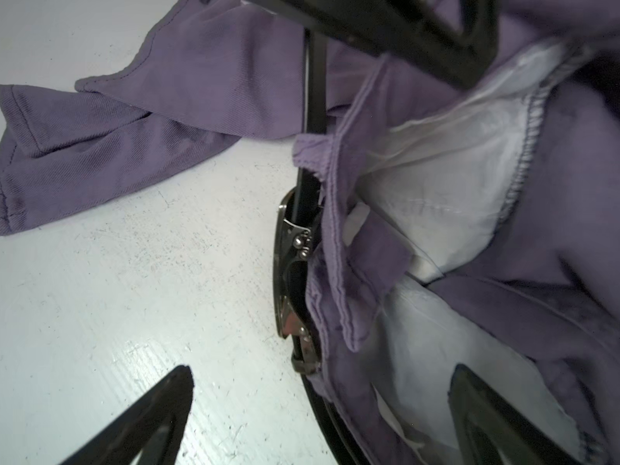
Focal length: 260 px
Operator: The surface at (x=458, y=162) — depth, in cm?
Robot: About 13.8 cm from the camera.
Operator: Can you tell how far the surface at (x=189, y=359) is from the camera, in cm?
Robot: Looks like 19.9 cm.
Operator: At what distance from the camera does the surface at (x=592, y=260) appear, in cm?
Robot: Estimated at 11.3 cm.
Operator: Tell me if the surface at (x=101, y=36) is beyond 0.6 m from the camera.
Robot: No
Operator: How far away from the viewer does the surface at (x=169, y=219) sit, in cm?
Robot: About 23.5 cm from the camera.
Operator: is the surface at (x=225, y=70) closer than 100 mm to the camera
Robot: No
